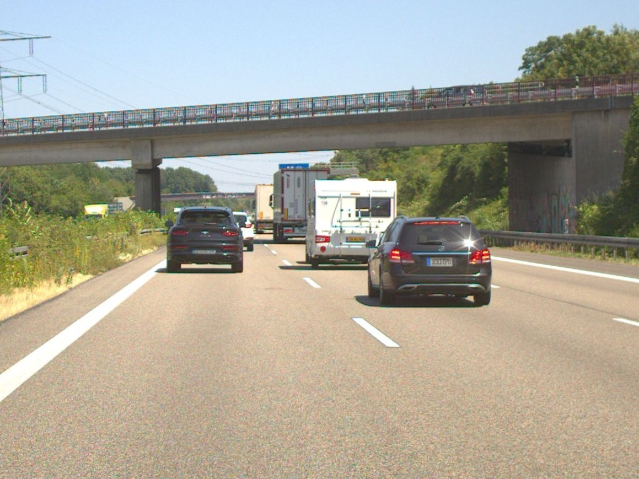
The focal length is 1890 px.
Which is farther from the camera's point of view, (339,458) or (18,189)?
(18,189)

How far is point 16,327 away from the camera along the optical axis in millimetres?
24663

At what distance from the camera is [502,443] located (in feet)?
41.7

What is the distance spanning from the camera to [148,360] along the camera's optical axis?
1933cm

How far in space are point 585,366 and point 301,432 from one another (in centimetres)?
664

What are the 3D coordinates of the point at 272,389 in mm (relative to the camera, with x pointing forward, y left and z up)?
(16429, 413, -1294)

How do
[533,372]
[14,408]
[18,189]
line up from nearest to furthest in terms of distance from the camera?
[14,408], [533,372], [18,189]

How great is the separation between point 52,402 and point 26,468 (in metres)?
3.83

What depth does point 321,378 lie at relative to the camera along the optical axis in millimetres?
17488

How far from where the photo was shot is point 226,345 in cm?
2159

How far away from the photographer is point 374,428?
13498 mm

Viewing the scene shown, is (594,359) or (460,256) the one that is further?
(460,256)

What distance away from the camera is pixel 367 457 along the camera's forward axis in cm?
1181

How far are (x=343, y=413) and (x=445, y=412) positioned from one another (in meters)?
0.81

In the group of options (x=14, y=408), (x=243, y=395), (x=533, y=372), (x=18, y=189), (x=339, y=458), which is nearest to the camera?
(x=339, y=458)

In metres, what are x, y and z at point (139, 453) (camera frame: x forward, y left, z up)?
(11.69, 1.12, -1.32)

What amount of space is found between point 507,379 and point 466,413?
3214 mm

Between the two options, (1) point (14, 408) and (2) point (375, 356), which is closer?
(1) point (14, 408)

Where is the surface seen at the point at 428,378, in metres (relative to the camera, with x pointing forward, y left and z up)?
(17.55, -1.00, -1.28)

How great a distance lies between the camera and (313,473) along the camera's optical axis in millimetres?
11056

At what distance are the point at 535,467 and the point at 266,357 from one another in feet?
28.2

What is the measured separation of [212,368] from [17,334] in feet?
18.0

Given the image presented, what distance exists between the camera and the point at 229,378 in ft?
57.0
